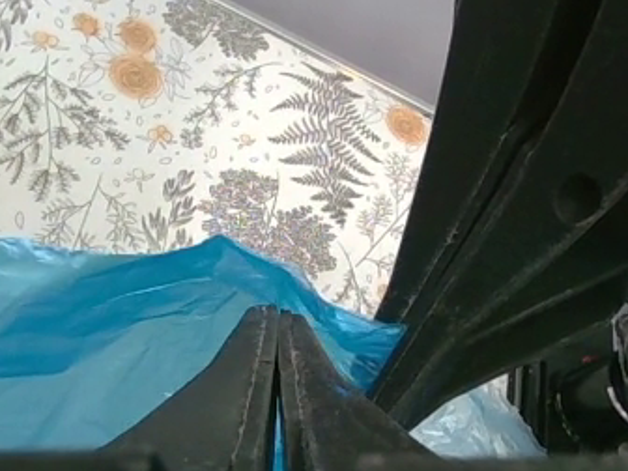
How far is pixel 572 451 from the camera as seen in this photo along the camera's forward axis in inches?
21.42

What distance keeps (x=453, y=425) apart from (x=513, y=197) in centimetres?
38.4

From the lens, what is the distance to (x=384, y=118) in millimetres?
639

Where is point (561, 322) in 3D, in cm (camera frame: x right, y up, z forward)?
(6.0, -2.1, 18.1)

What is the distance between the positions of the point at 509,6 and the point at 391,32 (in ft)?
1.769

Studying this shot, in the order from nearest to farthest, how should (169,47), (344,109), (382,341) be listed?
(382,341) < (169,47) < (344,109)

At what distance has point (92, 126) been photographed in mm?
502

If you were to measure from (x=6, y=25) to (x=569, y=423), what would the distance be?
0.499 metres

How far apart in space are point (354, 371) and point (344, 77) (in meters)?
0.504

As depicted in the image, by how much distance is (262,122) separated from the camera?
22.60 inches

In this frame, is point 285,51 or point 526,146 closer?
point 526,146

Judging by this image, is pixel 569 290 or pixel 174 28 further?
pixel 174 28

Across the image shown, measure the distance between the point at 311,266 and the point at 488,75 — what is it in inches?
15.45

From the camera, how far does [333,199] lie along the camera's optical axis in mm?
569

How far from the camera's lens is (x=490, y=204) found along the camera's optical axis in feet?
0.498

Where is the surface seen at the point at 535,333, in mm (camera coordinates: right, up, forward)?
(54, -24, 181)

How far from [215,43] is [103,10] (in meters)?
0.091

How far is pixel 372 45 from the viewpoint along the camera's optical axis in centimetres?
66.7

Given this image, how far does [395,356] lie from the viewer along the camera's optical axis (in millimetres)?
163

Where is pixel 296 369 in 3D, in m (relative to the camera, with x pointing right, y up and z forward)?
(-0.003, -0.019, 0.107)

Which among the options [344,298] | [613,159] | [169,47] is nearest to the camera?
[613,159]

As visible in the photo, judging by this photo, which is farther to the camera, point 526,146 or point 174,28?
point 174,28

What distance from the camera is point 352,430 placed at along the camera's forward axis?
0.085m
